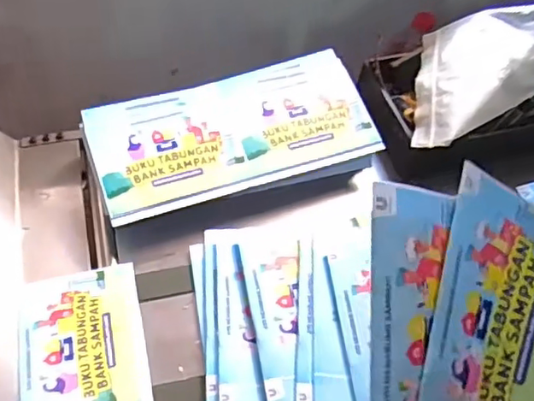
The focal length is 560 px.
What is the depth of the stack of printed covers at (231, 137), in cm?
61.9
